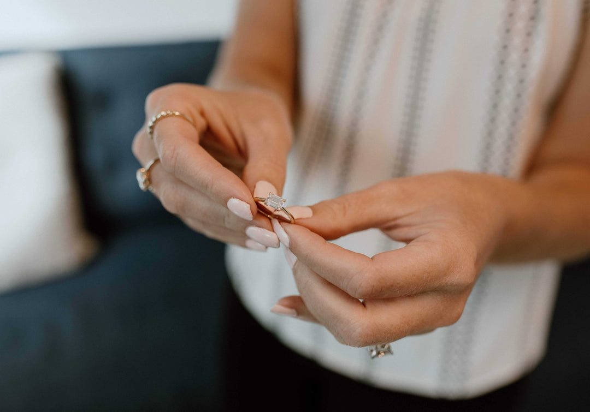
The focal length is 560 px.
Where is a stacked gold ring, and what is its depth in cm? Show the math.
Position in the image: (162, 117)
Edge pixels: (147, 125), (185, 115)
Size in pixels = √((185 - 147)² + (125 - 115)²) = 39 px
True size ≈ 1.9 cm
Depth = focal length · true size / size in pixels = 560 · 1.9 / 39 = 27.3 cm
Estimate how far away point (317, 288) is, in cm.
25.2
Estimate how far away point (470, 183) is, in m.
0.28
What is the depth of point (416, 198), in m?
0.26
